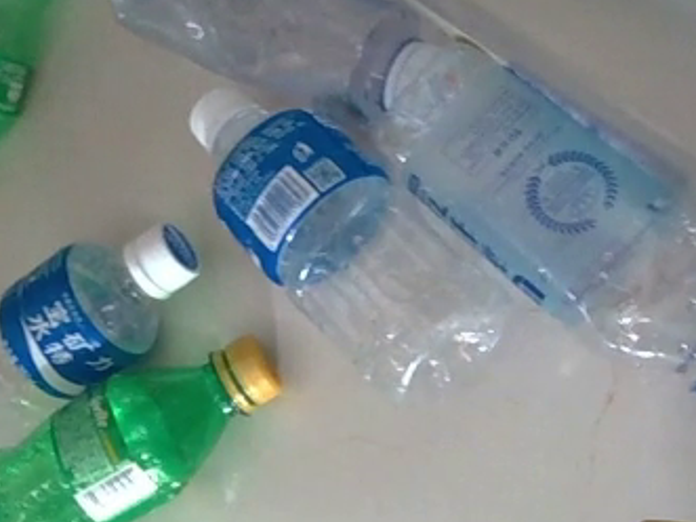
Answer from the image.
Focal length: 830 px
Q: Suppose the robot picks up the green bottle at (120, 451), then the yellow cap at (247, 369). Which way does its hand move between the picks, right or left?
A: Right.
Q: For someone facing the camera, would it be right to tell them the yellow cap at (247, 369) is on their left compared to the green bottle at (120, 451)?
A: Yes.
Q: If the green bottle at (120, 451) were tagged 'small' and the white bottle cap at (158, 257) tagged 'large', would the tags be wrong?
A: Yes.
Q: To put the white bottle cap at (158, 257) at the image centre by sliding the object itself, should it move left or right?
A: Right.
